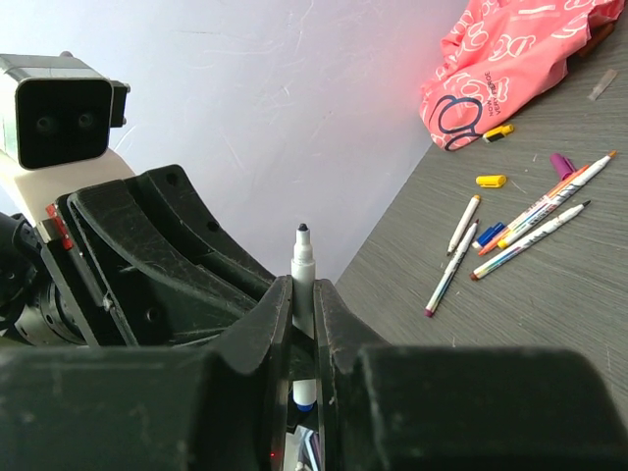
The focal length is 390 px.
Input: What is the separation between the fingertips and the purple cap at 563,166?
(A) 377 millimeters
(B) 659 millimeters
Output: (A)
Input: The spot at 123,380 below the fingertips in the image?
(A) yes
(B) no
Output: (A)
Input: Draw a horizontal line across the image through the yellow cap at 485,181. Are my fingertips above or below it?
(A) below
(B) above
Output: (A)
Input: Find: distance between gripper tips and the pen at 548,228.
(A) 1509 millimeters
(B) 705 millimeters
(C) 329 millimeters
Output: (C)
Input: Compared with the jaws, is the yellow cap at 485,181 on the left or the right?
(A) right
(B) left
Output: (A)
